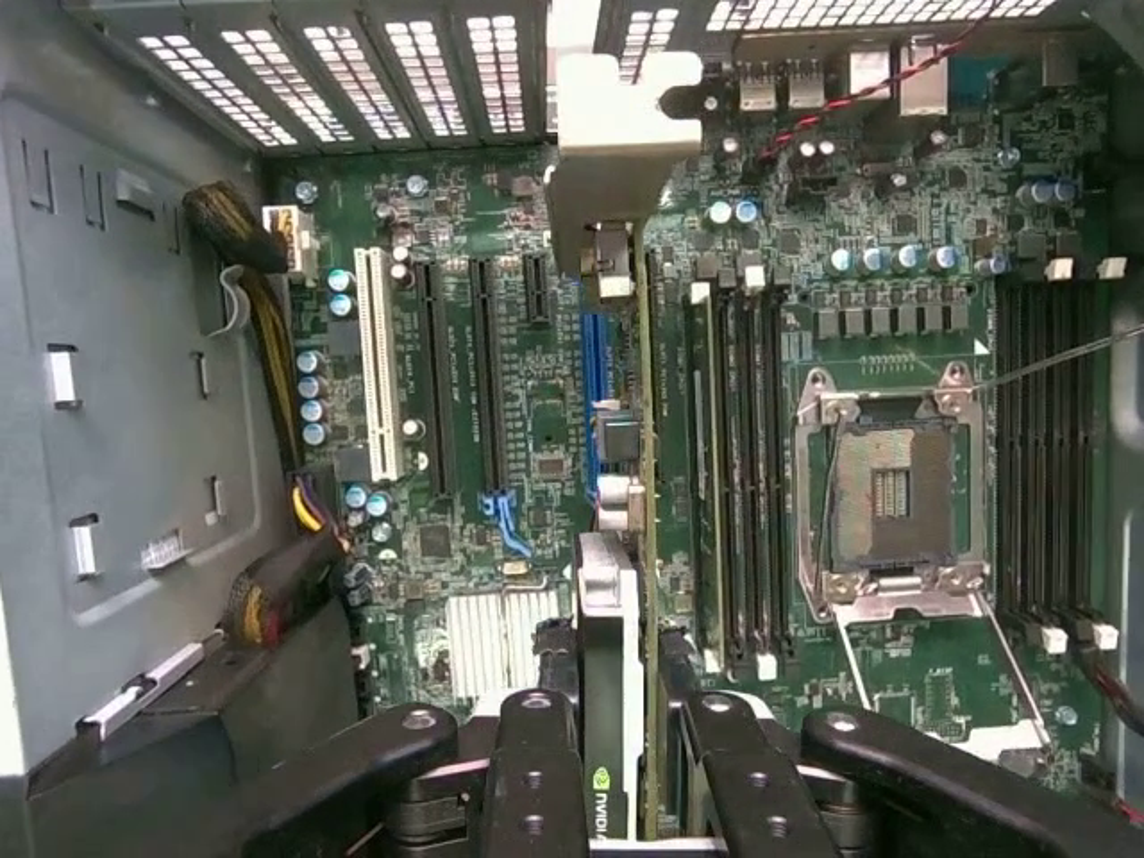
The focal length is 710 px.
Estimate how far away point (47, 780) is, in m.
0.137
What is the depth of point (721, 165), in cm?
26.8
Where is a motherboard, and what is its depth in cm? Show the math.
Pixel: (867, 540)
Opposite edges: (306, 424), (1105, 424)
Span in pixels = 1105 - 306 = 799 px
Actual span ~ 31.6 cm
Depth = focal length * actual span / span in pixels = 710 * 31.6 / 799 = 28.1 cm
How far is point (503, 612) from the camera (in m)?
0.278
